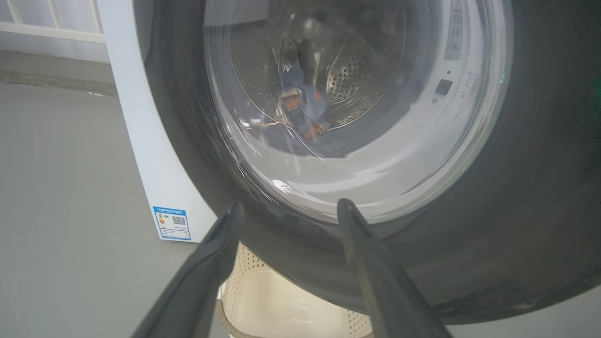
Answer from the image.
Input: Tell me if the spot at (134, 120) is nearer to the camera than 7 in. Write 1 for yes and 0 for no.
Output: 0
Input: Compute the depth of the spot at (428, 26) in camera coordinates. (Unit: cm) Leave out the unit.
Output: 31.4
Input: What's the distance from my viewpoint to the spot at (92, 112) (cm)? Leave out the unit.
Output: 91.2
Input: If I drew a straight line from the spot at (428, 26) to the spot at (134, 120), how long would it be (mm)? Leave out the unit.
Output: 457
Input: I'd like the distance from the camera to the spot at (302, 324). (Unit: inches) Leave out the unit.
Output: 19.0
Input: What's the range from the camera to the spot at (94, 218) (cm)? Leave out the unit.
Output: 57.5
